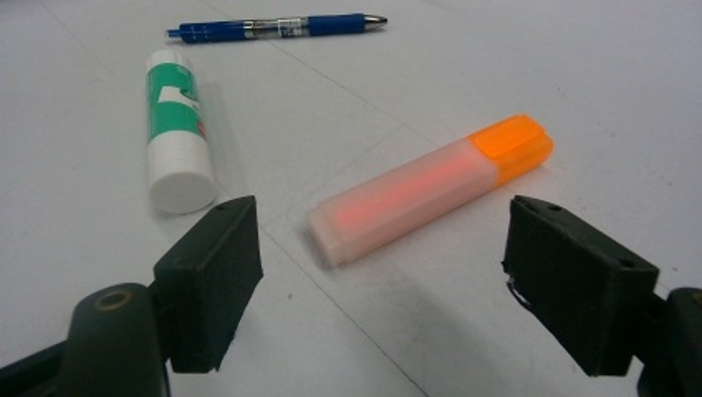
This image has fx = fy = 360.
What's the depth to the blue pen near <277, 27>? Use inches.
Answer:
The depth is 9.5 in.
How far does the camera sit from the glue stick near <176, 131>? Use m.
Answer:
Roughly 0.153 m from the viewpoint.
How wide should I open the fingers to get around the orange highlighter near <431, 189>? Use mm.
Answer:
The orange highlighter near <431, 189>: about 26 mm.
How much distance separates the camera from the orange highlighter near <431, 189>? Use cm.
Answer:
Its depth is about 14.7 cm.
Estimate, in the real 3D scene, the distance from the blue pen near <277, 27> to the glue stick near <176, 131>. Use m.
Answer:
Straight line: 0.126 m.
